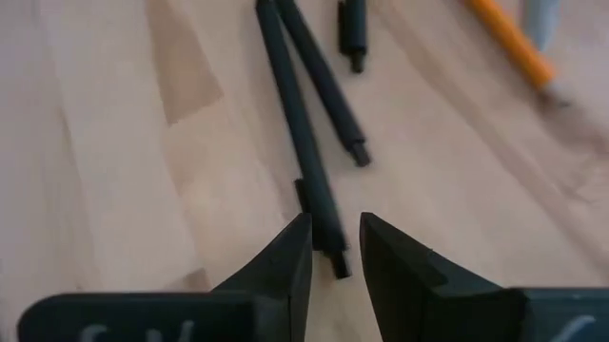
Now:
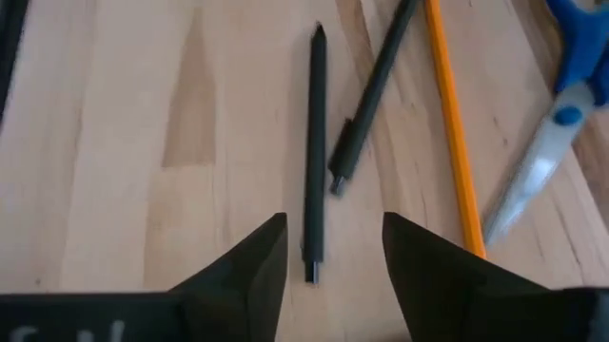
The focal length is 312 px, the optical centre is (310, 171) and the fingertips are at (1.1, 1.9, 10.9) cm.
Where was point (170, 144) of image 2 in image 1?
[169, 100]
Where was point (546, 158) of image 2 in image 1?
out of view
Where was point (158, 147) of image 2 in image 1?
[157, 107]
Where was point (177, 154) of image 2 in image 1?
[179, 105]
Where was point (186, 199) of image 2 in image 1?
[209, 143]
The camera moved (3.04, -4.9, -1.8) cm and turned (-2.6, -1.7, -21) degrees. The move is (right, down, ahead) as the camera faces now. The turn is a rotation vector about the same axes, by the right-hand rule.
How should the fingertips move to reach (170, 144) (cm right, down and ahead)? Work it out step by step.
In image 1: (169, 100)
Lens distortion: small
With the camera's turn undone = (169, 100) rotated by (2.6, 1.7, 21) degrees = (215, 42)
Parallax in y = 42 − 144 = -102 px
Pixels from centre = 42 − 171 = -129 px
Depth = (focal length × move down − pixels from centre × move ahead) ÷ parallax = (312 × (-4.9) − (-129) × (-1.8)) ÷ (-102) = (-1528.8 − 232.2) ÷ (-102) = -1761 ÷ (-102) = 17.3 cm
Right of the camera = (x − centre x) × depth ÷ focal length = (170 − 310) × 17.3 ÷ 312 = -7.8 cm
Down from the camera = (y − centre y) × depth ÷ focal length = (144 − 171) × 17.3 ÷ 312 = -1.5 cm
Offset = (right, down, depth) − fingertips = (-7.8, -1.5, 17.3) − (1.1, 1.9, 10.9) = (-8.9, -3.4, 6.4) cm
Between the fingers? no
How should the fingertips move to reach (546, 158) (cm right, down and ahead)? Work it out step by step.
In image 1: out of view, so can't triangulate
Estimated depth ≈ 14.5 cm
Right of the camera = (x − centre x) × depth ÷ focal length = (546 − 310) × 14.5 ÷ 312 = 11.0 cm
Down from the camera = (y − centre y) × depth ÷ focal length = (158 − 171) × 14.5 ÷ 312 = -0.6 cm
Offset = (right, down, depth) − fingertips = (11.0, -0.6, 14.5) − (1.1, 1.9, 10.9) = (9.9, -2.5, 3.6) cm
Between the fingers? no
